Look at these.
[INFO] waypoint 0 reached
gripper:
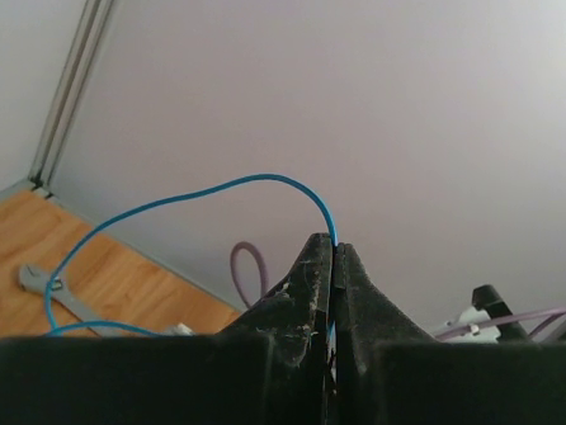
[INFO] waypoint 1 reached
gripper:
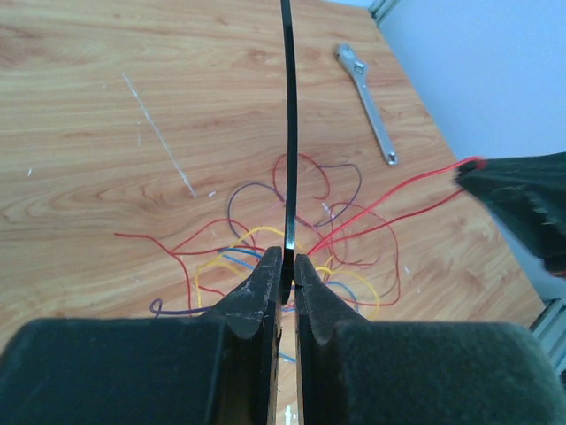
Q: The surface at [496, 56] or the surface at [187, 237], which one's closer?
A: the surface at [187, 237]
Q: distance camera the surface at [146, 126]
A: roughly 37.6 cm
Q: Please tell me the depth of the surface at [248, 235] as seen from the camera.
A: roughly 38.2 cm
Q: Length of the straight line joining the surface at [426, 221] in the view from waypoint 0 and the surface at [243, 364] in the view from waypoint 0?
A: roughly 88.5 cm
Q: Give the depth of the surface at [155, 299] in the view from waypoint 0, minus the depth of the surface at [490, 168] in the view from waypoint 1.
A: 71.5 cm
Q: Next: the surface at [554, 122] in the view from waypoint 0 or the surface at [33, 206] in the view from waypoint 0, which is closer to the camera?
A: the surface at [554, 122] in the view from waypoint 0
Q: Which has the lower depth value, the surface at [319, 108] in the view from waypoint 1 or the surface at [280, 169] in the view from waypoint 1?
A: the surface at [280, 169] in the view from waypoint 1
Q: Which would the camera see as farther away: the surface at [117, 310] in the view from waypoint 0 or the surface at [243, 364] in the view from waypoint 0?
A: the surface at [117, 310] in the view from waypoint 0
